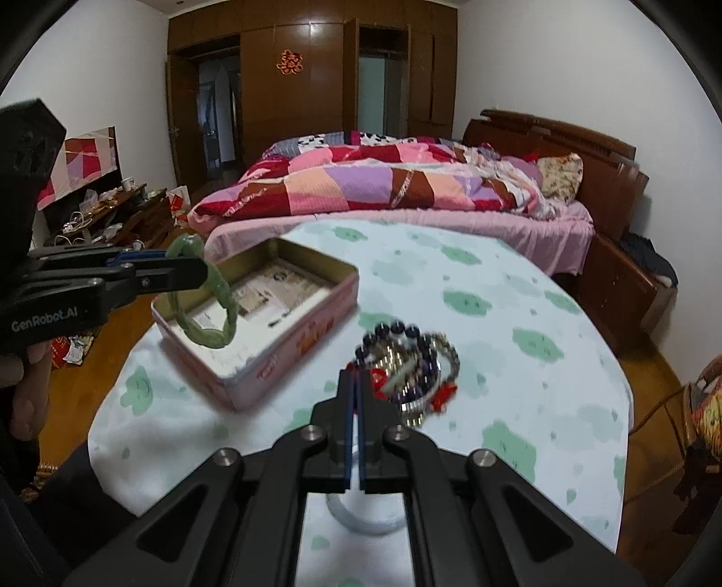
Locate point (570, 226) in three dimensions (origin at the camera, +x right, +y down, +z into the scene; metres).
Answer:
(1.151, -0.429, 1.075)

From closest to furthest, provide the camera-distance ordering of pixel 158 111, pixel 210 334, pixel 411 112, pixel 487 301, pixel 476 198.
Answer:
pixel 210 334 → pixel 487 301 → pixel 476 198 → pixel 158 111 → pixel 411 112

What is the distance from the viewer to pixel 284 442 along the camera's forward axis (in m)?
0.07

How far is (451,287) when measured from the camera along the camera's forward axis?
361 mm

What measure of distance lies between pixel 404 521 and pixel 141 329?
1.49 metres

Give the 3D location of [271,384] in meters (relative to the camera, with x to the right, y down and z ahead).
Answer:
(-0.073, 0.069, 0.236)

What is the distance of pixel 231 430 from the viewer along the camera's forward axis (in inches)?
7.67

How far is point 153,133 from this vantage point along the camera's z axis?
1.91 metres

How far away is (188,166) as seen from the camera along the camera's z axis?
2.79 meters

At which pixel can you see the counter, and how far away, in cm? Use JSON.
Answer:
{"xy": [519, 316], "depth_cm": 31.1}

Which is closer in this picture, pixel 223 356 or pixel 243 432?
pixel 243 432

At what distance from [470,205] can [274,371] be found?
1.10 m

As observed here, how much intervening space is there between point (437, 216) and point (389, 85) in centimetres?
334.7

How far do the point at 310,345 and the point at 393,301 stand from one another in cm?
12.2

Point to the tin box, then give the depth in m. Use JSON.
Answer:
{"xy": [289, 334], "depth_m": 0.235}

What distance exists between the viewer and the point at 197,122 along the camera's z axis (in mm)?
2804

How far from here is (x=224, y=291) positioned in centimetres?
16.1

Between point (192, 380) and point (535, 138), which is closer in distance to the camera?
point (192, 380)

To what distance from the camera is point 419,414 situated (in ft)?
0.70
